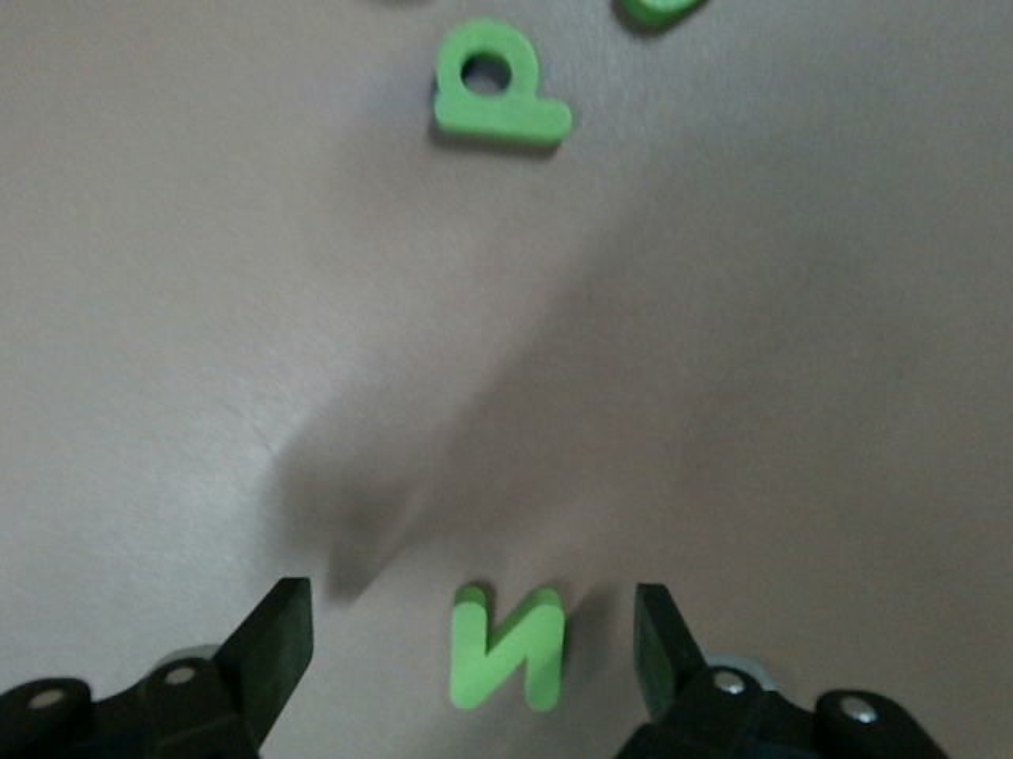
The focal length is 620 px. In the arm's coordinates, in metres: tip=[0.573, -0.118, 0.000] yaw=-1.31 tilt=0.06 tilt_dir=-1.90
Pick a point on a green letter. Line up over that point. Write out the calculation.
Green letter: pixel (529, 636)
Spot straight below the gripper: (473, 618)
Offset right in the picture ≈ 0.014 m
Offset up in the picture ≈ -0.005 m
Picture right, in the arm's axes = (cos(yaw), sin(yaw)) = (cos(-1.31), sin(-1.31)) = (0.258, -0.966)
Picture up, in the arm's axes = (-sin(yaw), cos(yaw)) = (0.966, 0.258)
Move = offset right × picture right + offset up × picture up = 0.014 × (0.258, -0.966) + (-0.005) × (0.966, 0.258) = (-0.001, -0.015) m
Goal = tip + move = (0.573, -0.118) + (-0.001, -0.015) = (0.572, -0.133) m
Length of the move = √((-0.001)² + (-0.015)²) = 0.015 m
Lined up to begin with (within 0.02 m)? 0.015 < 0.02, so yes
